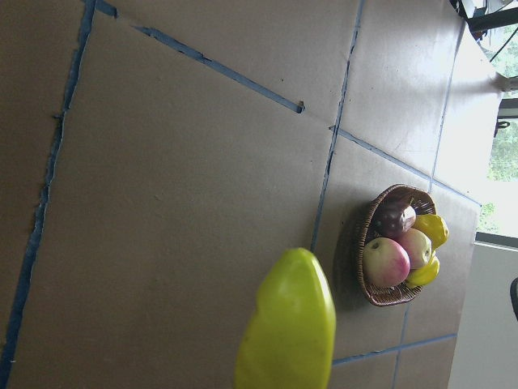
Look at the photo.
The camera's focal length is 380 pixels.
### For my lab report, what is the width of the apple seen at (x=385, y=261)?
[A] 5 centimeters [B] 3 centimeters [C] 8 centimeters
C

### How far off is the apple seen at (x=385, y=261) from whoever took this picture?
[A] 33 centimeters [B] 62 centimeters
B

